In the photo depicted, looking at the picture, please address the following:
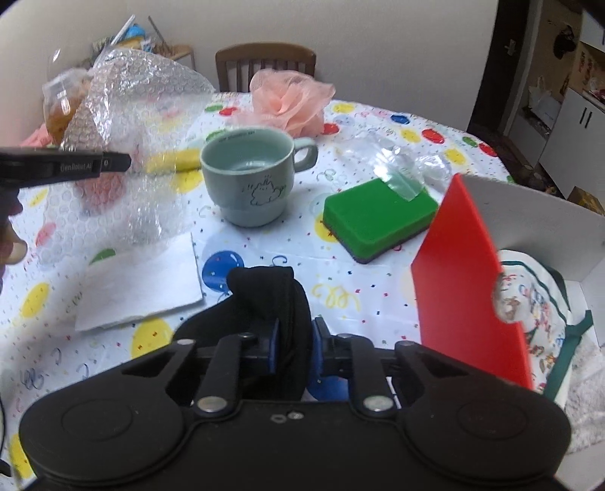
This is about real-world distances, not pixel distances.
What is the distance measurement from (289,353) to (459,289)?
0.364 ft

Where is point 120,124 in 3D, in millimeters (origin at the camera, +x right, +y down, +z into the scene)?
(-169, -128, 209)

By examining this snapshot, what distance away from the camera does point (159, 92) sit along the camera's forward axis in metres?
0.230

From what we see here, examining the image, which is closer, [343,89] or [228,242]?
[228,242]

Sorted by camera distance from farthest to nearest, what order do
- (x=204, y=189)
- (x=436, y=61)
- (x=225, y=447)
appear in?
(x=436, y=61)
(x=204, y=189)
(x=225, y=447)

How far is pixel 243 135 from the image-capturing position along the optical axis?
0.267 m

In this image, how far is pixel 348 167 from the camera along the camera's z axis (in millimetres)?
346

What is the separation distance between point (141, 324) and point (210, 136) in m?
0.315

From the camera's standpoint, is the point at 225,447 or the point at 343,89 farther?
the point at 343,89

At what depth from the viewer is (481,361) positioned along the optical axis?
118mm

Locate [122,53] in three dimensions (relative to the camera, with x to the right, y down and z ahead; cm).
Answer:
(-18.0, -21.1, 19.0)

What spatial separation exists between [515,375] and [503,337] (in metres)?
0.021

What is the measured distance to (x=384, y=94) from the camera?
1.018 m

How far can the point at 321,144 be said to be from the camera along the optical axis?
1.256 feet

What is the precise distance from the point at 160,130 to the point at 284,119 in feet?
0.521

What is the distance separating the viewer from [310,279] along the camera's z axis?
0.239m

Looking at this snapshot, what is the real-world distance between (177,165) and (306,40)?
3.141 feet

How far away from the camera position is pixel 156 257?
248mm

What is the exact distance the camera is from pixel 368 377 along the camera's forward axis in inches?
2.70

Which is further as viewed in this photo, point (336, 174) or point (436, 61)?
point (436, 61)

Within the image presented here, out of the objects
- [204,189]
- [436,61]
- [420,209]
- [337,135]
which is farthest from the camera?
[436,61]

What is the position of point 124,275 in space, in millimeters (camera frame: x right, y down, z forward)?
(-163, 17, 233)

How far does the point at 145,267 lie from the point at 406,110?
1.219 m
